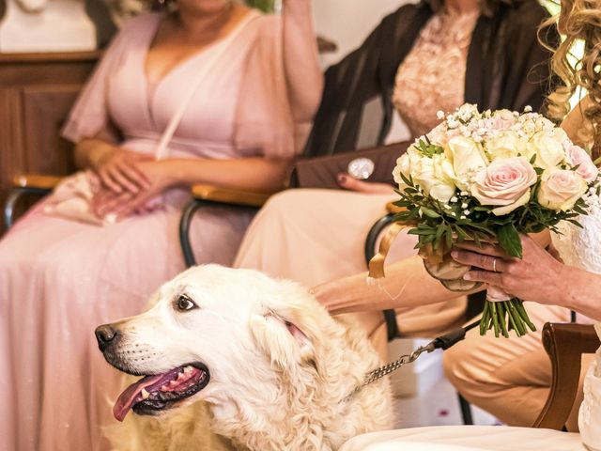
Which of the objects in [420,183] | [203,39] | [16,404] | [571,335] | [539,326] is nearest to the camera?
[420,183]

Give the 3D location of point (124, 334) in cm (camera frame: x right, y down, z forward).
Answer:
(-32, 20, 177)

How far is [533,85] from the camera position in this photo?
258 cm

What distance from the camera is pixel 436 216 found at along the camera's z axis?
4.82ft

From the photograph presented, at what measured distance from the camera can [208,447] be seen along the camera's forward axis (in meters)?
1.89

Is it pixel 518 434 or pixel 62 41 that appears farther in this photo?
pixel 62 41

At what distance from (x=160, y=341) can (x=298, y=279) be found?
80 cm

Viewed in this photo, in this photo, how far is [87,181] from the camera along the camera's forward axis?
3.16m

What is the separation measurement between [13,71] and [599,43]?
8.12 ft

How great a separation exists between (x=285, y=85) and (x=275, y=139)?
0.18m

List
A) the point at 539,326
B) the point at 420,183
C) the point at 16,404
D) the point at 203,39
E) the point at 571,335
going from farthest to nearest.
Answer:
the point at 203,39, the point at 16,404, the point at 539,326, the point at 571,335, the point at 420,183

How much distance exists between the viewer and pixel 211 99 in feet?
10.3

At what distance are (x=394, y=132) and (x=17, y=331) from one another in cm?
179

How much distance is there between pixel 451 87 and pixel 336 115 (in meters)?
0.42

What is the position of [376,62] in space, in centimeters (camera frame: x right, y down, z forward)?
(23, -50, 303)

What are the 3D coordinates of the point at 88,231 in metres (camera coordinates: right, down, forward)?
(-0.64, 0.02, 2.97)

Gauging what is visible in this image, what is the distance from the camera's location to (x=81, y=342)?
273 cm

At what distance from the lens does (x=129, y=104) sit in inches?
128

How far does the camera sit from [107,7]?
153 inches

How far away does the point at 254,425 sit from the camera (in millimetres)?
1790

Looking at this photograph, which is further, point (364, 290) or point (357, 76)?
point (357, 76)

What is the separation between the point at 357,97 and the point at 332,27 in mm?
1057

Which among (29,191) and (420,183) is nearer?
(420,183)
